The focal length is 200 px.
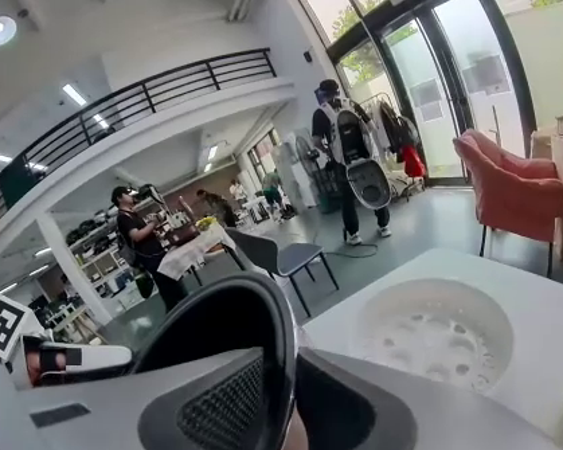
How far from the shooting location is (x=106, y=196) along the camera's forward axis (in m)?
4.14

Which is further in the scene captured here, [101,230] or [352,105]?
[101,230]

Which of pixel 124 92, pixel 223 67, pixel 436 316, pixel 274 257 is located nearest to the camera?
pixel 436 316

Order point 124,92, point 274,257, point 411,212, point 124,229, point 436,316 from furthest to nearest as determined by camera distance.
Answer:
point 124,92 > point 411,212 > point 124,229 > point 274,257 > point 436,316

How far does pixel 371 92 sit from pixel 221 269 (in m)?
3.70

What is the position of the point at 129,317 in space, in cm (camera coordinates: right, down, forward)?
(-271.9, 158.0, 288.0)

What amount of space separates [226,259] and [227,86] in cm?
332.5

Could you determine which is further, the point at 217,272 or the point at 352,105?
the point at 217,272

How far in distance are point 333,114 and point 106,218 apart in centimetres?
366.9

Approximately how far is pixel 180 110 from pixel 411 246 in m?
3.80

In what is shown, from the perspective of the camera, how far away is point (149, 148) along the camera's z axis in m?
3.06

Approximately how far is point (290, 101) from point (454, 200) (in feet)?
11.73

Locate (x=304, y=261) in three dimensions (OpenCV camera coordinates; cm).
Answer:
(15.4, 24.1, 133.6)

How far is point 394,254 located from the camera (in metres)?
1.62

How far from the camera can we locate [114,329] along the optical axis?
262.7 centimetres

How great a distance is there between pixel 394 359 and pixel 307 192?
436.2cm

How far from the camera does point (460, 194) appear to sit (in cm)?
210.1

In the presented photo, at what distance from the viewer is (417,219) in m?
2.01

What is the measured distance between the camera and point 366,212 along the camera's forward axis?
274.9cm

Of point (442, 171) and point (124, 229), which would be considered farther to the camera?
point (442, 171)

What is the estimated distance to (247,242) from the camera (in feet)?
3.99

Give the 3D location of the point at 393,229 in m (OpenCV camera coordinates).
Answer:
(1.203, 0.024, 2.038)

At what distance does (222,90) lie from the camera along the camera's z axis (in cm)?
325.2
